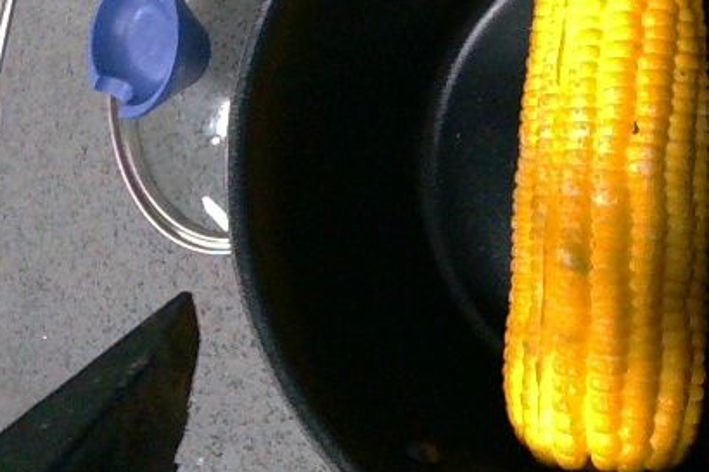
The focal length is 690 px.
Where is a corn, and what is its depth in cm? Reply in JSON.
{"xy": [604, 370], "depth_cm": 16.2}
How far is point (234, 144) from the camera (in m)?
0.187
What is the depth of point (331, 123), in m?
0.214
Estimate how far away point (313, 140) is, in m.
0.210
